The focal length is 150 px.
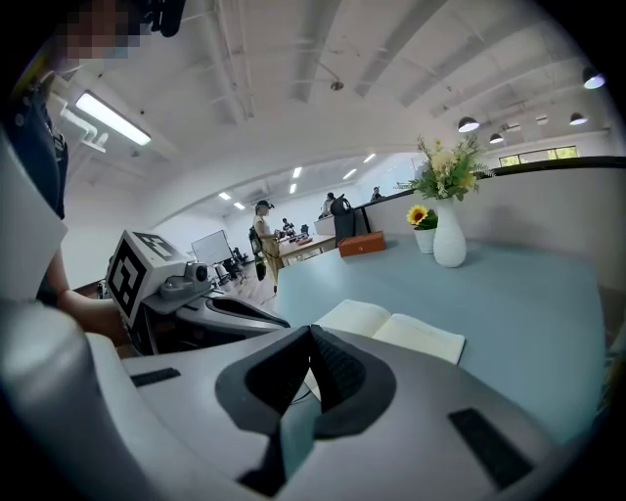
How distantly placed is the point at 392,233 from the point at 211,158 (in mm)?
3162

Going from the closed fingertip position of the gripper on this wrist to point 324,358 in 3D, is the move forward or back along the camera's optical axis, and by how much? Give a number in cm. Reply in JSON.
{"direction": "back", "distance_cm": 2.2}

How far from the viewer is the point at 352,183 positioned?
190.32 inches

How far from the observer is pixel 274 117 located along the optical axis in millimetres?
2229

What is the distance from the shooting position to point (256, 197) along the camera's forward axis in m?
4.629

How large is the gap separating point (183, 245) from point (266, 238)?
10.198ft

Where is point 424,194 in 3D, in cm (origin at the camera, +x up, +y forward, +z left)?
(17.3, 35.4, -33.0)

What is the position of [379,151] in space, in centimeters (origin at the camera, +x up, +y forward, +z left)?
(233.7, 281.2, -152.7)

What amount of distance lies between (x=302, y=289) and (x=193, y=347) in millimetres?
484

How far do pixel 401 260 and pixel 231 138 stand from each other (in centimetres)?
330.8

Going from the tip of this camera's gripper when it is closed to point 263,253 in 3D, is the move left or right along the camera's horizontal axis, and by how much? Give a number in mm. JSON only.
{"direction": "left", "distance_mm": 715}

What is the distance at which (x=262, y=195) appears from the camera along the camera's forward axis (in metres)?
4.628

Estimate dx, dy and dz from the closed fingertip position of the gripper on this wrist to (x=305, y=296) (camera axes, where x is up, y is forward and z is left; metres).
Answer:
(-0.100, 0.396, 0.016)

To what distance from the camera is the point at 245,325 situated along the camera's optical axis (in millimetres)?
109

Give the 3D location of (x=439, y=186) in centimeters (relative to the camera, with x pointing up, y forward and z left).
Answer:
(15.4, 26.0, -29.4)

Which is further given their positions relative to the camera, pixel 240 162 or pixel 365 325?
pixel 240 162

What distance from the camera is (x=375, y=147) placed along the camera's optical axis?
2725 mm

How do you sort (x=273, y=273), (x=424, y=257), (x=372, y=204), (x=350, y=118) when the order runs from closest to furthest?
(x=424, y=257), (x=372, y=204), (x=273, y=273), (x=350, y=118)

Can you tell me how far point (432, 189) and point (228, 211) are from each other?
5.628 meters

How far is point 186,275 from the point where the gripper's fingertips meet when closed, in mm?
133

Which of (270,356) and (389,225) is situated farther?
(389,225)

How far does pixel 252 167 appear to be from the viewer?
2.352 m

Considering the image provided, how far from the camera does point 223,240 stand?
3.646 metres

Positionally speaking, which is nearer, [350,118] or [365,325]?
[365,325]

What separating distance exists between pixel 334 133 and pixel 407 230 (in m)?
2.875

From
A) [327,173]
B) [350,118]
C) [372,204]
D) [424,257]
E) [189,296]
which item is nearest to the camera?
[189,296]

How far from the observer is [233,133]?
7.022ft
